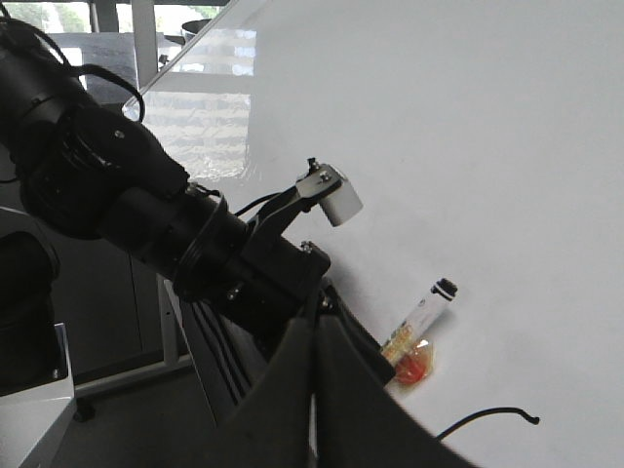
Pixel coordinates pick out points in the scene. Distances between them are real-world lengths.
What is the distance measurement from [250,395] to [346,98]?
485 mm

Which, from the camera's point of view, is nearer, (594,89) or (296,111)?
(594,89)

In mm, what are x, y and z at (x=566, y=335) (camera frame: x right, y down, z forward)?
(157, 70, 301)

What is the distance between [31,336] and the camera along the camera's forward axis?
451 millimetres

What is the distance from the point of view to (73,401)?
47.7 centimetres

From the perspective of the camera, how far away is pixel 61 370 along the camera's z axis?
485 mm

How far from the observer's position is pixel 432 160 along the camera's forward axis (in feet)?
1.386

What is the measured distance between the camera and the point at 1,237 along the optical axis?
42.6 centimetres

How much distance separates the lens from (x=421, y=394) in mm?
332

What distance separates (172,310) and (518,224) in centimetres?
105.2

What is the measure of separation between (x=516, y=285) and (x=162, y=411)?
1173 mm

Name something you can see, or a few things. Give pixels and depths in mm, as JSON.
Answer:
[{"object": "marker", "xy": [424, 316], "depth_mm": 337}]

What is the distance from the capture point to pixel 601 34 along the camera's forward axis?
378 mm

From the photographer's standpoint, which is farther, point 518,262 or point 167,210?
point 518,262

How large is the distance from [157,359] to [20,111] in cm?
119.9

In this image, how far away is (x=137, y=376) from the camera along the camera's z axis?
1317 millimetres

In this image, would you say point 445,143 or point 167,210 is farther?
point 445,143

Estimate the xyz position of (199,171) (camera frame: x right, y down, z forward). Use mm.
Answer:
(-160, -73, 658)
